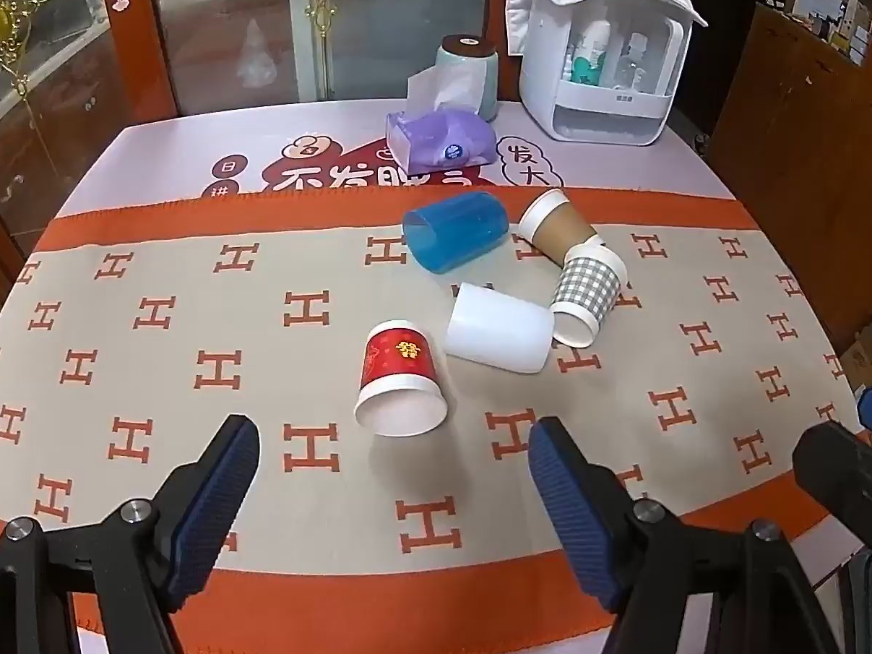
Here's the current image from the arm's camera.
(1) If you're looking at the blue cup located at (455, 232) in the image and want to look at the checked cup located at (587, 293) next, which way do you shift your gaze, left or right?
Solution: right
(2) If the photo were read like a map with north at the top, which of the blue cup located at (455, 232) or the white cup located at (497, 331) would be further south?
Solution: the white cup
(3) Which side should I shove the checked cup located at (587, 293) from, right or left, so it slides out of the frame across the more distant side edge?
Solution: right
